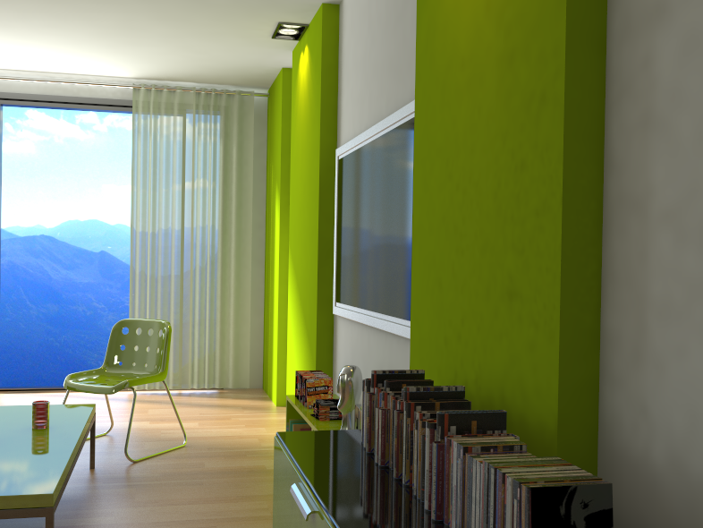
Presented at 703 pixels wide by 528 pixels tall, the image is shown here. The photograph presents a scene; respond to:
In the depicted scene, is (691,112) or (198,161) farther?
(198,161)

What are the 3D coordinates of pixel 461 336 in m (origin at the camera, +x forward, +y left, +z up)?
(2.37, -0.33, -0.21)

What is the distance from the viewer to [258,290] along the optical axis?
7.02m

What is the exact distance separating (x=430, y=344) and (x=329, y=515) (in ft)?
3.24

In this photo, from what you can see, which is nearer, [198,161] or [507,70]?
[507,70]

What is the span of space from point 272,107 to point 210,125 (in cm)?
56

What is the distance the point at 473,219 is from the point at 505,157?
0.26 meters

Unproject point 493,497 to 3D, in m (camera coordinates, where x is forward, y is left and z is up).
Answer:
(1.44, -0.26, -0.42)

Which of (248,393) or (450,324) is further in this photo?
(248,393)

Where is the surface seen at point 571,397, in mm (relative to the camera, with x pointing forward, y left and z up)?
(1792, -496, -302)

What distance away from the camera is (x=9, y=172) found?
12.2 metres

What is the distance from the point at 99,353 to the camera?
41.5ft

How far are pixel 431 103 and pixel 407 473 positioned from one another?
1.28 m

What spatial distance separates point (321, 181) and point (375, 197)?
102 centimetres

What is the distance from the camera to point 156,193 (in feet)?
22.0

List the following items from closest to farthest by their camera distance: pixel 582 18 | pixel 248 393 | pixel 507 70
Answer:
pixel 582 18 → pixel 507 70 → pixel 248 393

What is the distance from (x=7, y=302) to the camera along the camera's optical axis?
12249 mm

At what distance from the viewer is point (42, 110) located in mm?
12394

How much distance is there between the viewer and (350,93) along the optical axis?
4.32 m

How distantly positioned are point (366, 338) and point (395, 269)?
0.69 metres

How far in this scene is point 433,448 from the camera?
1719 millimetres

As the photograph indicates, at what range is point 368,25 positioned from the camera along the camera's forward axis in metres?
3.94

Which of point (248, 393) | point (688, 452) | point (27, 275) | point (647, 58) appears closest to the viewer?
point (688, 452)
